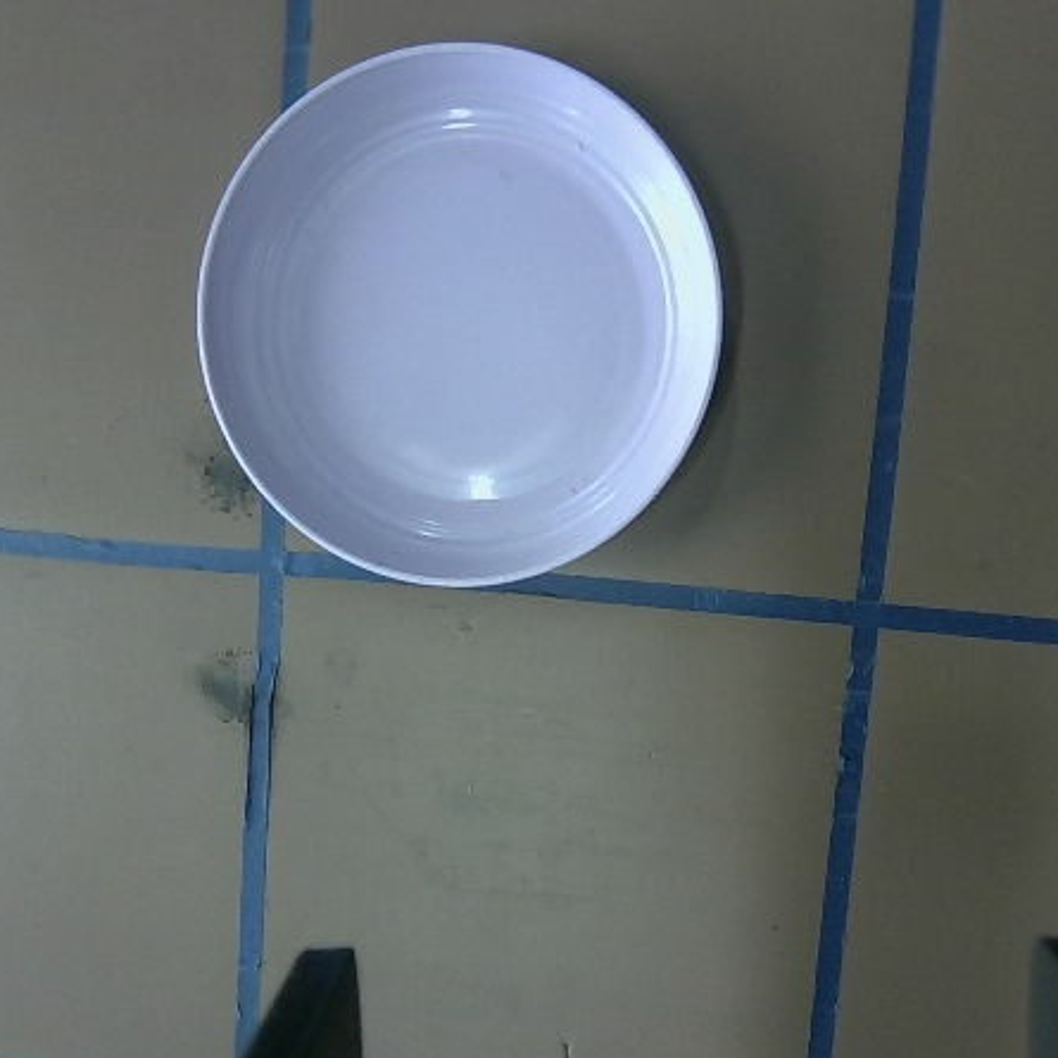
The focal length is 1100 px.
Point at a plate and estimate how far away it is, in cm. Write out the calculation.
Position in the image: (460, 284)
Edge pixels: (198, 313), (719, 313)
Span in pixels = 719 - 198 = 521 px
Real span ≈ 19.6 cm
Depth = focal length * real span / span in pixels = 1100 * 19.6 / 521 = 41.4 cm
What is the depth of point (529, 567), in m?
0.41
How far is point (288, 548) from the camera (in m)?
0.45
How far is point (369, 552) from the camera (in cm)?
42.0
